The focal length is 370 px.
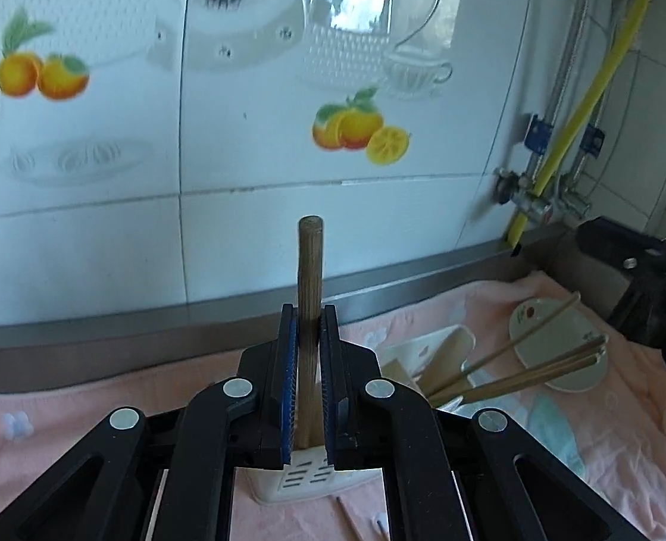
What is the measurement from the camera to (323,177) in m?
0.29

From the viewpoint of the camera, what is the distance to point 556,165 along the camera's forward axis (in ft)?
1.38

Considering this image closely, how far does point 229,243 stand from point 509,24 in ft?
1.13

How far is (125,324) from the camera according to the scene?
0.897 ft

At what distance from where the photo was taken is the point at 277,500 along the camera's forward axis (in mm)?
278

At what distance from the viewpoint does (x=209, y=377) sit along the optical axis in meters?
0.32

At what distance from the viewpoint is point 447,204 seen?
0.40 meters

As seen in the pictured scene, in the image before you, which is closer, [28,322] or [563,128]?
[28,322]

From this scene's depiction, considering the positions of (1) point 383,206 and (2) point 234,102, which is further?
(1) point 383,206

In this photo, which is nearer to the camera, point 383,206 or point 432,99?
point 432,99

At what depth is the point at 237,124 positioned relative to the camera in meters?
0.23

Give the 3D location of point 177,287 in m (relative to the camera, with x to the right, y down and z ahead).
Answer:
(-0.132, 0.017, 0.293)

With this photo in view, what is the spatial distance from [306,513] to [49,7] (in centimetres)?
42.7

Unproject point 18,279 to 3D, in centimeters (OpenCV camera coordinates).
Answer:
(-24.6, 1.7, 21.1)

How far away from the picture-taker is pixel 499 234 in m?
0.50

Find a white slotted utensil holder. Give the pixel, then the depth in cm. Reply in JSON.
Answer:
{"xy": [305, 479], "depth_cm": 25.1}

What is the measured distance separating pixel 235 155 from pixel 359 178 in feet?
0.38

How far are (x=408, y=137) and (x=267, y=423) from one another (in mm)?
292

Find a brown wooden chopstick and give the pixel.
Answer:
(310, 268)
